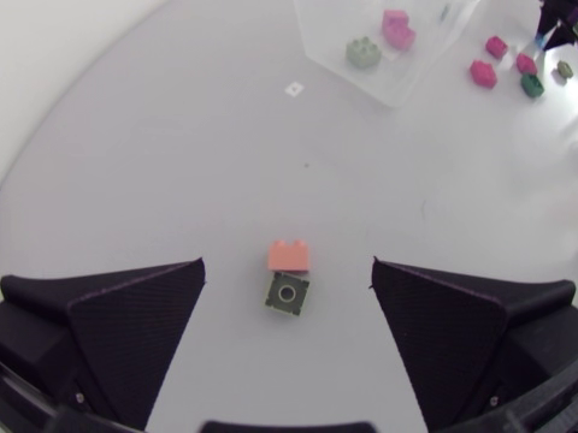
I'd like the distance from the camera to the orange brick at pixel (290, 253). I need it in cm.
Estimated at 20.8 centimeters.

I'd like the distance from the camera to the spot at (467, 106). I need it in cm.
Estimated at 26.4 centimeters.

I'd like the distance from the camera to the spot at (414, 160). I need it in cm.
Estimated at 25.2 centimeters.

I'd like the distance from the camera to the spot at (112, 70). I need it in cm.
Estimated at 33.6 centimeters.

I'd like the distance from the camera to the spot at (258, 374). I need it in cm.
Estimated at 21.3 centimeters.

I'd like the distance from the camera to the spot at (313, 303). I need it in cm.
Estimated at 22.6 centimeters.

